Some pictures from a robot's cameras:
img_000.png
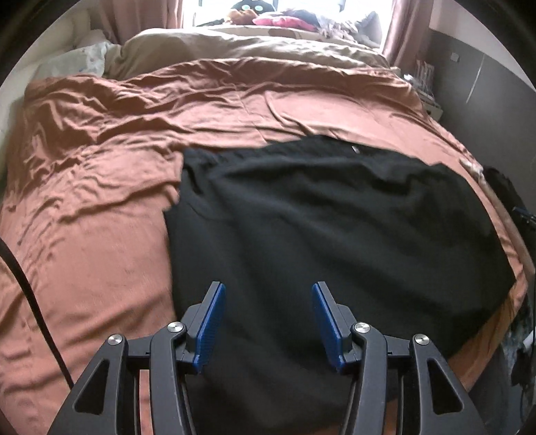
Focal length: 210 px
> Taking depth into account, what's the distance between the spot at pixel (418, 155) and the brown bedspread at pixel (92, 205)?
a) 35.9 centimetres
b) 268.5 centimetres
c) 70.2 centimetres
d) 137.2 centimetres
c
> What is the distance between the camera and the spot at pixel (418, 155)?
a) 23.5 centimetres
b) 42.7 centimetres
b
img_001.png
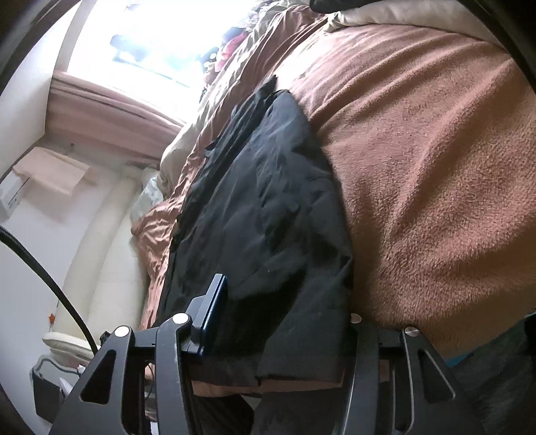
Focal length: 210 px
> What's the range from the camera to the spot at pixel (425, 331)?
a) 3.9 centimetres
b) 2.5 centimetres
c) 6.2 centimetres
c
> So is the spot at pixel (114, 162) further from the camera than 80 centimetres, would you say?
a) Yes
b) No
a
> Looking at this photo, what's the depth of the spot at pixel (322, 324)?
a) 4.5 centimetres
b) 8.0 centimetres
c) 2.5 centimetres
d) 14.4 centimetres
b
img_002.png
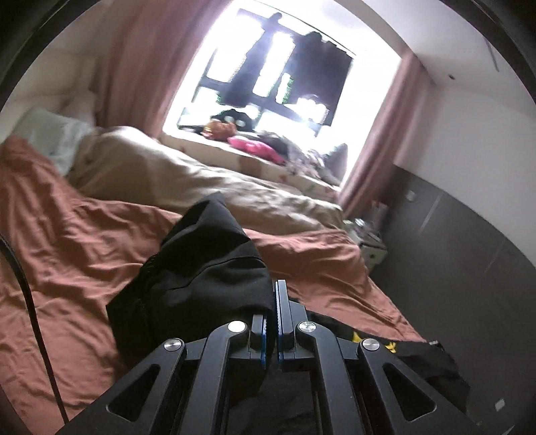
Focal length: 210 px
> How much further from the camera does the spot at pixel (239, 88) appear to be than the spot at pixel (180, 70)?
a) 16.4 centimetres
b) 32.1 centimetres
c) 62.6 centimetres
c
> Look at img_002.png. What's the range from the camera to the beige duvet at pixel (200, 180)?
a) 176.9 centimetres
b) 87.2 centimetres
b
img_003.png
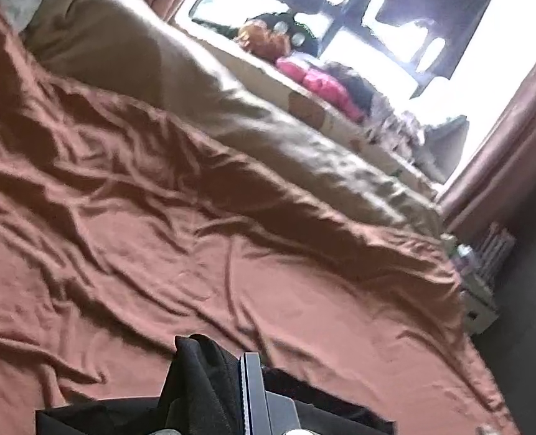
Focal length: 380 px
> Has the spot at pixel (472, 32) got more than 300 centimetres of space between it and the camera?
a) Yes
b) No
b
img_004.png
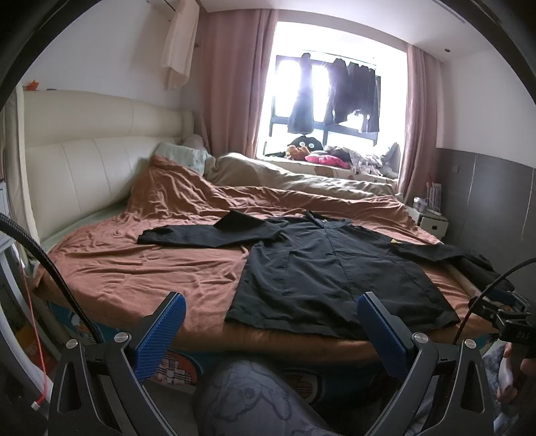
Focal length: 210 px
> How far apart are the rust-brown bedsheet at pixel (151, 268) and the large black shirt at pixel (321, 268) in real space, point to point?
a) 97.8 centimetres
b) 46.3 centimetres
b
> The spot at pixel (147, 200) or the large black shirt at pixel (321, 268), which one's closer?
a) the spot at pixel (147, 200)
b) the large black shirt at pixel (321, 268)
b
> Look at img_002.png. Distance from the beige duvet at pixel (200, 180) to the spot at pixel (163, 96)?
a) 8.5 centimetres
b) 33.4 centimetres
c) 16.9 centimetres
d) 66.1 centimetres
d
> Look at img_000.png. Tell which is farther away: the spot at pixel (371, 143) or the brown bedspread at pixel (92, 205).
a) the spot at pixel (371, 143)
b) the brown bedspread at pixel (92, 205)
a
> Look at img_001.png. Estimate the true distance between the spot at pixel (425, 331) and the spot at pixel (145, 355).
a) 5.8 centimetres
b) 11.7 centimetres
b
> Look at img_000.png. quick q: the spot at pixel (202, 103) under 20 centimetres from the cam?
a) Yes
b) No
b
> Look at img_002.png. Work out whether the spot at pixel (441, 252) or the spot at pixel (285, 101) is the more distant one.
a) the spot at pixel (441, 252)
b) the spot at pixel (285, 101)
b
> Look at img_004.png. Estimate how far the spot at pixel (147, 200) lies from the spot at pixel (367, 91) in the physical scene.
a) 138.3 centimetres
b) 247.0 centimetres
b
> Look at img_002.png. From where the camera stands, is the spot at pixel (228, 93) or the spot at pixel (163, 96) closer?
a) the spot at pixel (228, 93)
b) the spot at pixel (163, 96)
b
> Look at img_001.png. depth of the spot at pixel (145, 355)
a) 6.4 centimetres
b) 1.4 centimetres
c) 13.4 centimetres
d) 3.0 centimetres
a
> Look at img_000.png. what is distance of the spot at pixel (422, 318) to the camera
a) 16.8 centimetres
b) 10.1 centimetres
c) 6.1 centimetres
a
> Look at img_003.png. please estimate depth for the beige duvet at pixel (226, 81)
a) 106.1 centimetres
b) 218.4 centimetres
a
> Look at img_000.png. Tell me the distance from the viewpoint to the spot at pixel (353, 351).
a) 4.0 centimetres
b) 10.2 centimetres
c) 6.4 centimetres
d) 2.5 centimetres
c
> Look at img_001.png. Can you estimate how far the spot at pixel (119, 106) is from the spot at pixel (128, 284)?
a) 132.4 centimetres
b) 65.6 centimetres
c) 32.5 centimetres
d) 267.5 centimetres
a
